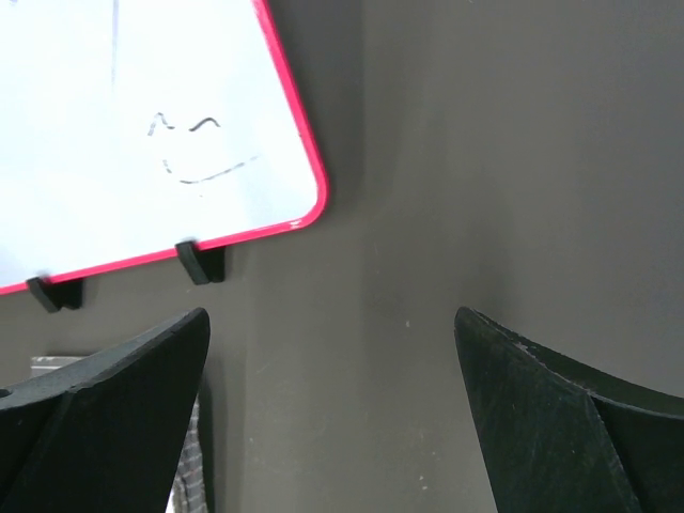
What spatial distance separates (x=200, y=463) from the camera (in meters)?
0.254

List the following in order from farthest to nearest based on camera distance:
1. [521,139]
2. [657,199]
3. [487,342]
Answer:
[521,139] → [657,199] → [487,342]

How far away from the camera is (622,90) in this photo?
22.0 cm

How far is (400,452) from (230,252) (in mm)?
169

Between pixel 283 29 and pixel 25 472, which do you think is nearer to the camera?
pixel 25 472

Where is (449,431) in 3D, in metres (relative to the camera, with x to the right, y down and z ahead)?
(0.058, 0.092, 0.223)

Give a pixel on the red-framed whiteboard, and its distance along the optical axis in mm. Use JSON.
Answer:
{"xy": [139, 128], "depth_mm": 243}

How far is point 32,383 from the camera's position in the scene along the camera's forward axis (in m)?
0.083

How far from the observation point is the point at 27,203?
286 millimetres

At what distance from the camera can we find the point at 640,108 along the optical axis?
215mm

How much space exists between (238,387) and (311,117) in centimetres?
18.8

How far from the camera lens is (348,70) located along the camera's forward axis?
28.4cm

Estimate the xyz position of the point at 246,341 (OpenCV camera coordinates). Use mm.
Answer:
(-63, 54, 277)

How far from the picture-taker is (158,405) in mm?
107

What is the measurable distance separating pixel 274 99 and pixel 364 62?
0.304 ft

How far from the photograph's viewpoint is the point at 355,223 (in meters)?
0.263

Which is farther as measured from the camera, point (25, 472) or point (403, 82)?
point (403, 82)

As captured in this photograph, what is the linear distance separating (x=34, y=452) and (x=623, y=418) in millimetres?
90
